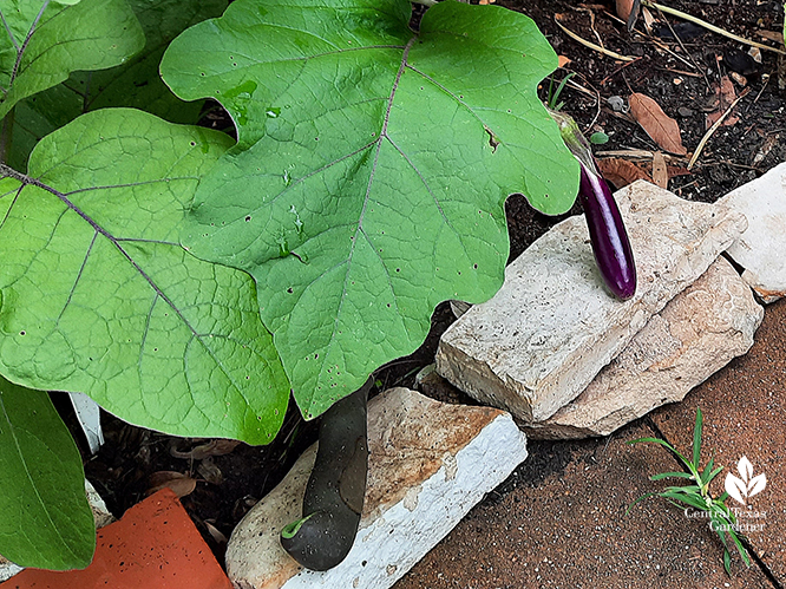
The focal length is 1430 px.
Please determine how far apart the limestone rock located at 576,303 and the spot at pixel 198,364 are. Use cm. A rough figure will do.
34

Which has the larger distance to the camera, the spot at pixel 462,379 or the large green eggplant leaf located at 367,159?
spot at pixel 462,379

Distance between the spot at pixel 462,379 and the slender purple eggplant located at 601,215 please
Use cm. A rough figure will do.
17

